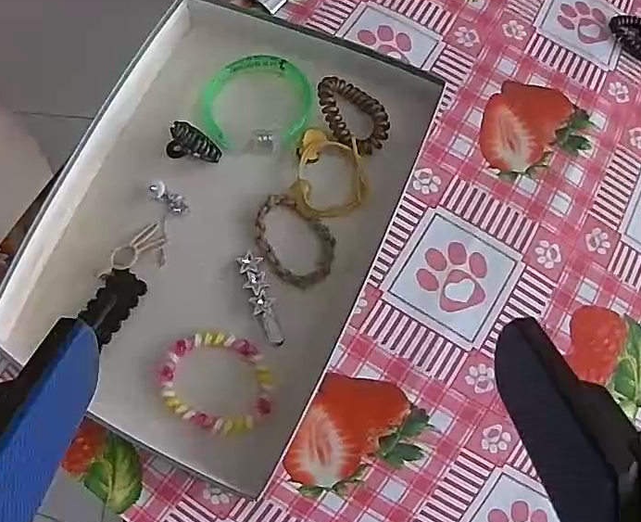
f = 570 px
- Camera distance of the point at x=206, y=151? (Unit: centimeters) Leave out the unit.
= 37.2
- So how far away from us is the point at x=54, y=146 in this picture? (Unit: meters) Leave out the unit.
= 0.987
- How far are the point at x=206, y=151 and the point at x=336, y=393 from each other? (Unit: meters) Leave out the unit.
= 0.180
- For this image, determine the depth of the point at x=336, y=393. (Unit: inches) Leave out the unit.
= 13.8
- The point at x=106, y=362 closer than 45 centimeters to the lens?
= Yes
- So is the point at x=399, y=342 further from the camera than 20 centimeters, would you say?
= Yes
